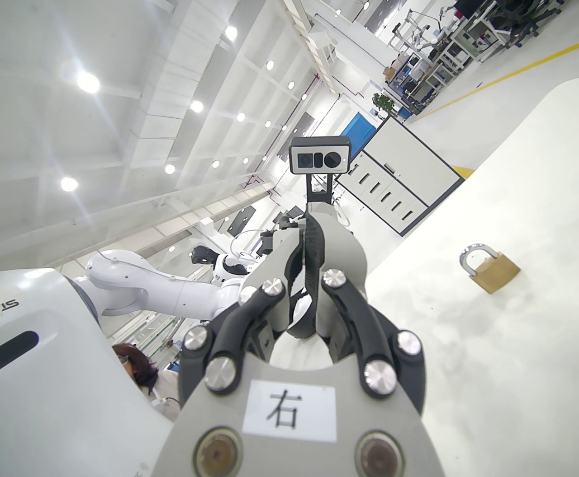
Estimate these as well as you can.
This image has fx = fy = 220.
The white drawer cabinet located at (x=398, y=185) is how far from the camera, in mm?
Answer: Roughly 1964 mm
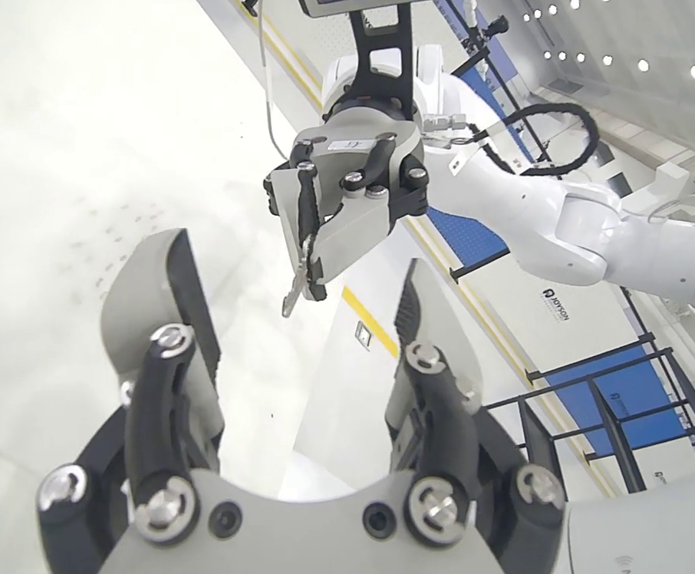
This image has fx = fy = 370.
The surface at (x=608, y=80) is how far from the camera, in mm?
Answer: Roughly 6107 mm
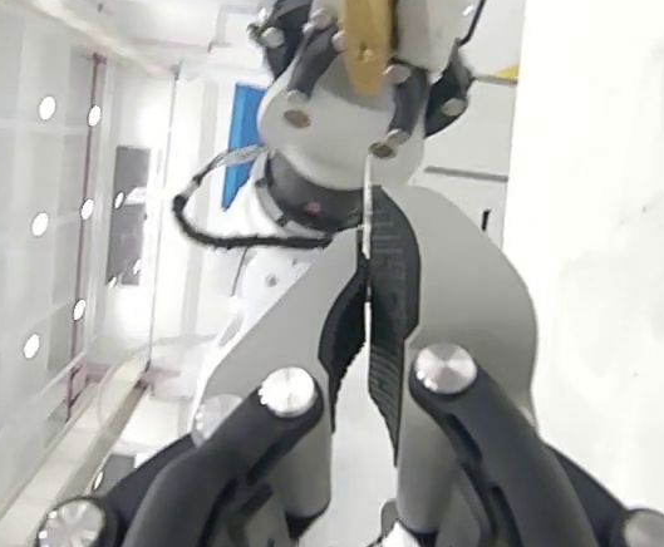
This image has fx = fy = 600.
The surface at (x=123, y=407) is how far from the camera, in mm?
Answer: Roughly 5943 mm
